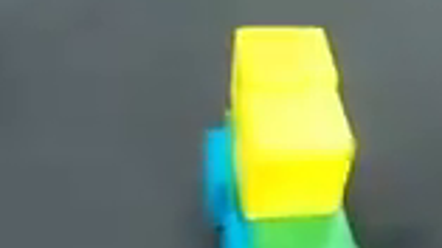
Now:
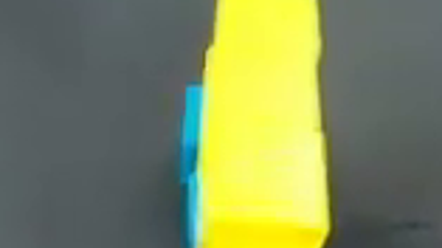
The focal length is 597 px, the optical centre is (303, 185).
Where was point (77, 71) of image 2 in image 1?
[87, 134]
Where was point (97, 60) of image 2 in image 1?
[104, 121]
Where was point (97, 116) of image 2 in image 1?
[115, 174]
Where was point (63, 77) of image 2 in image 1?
[75, 141]
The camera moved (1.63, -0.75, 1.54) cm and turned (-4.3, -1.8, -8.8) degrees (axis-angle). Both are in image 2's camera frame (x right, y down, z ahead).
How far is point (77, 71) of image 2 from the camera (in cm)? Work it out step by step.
Same point in image 1: (87, 134)
Lens distortion: too large to triangulate
Depth: about 26.8 cm
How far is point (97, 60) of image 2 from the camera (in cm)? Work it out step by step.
Same point in image 1: (104, 121)
Lens distortion: too large to triangulate
Depth: about 27.4 cm
